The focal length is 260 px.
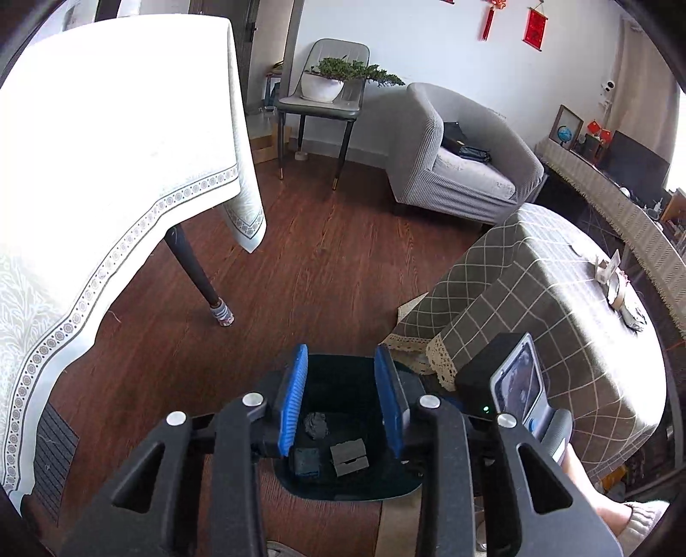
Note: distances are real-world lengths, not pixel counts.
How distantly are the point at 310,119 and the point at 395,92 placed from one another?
57.1 cm

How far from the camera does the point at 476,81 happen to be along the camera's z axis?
109.0cm

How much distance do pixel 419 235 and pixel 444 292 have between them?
2.423ft

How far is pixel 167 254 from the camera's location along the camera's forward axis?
837 millimetres

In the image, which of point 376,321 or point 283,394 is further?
point 376,321

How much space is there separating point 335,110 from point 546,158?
141.8 centimetres

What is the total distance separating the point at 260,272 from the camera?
860mm

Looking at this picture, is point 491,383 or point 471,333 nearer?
point 491,383

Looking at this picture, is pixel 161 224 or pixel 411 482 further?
pixel 411 482

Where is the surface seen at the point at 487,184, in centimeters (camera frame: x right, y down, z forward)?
(67.5, -45.8, 101.5)

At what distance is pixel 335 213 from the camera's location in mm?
1170

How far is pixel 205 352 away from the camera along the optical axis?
0.634 meters

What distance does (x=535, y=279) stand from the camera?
0.248 metres

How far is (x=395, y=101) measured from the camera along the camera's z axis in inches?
51.11

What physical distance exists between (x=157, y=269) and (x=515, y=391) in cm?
101.4

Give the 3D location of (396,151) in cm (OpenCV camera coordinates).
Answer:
(26.7, -63.9, 113.9)

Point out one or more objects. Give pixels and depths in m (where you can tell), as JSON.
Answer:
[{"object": "armchair", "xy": [463, 150], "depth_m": 1.064}, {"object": "chair", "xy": [325, 107], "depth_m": 1.039}, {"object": "white cloth", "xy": [107, 150]}]

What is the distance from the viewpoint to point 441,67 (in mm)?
1083
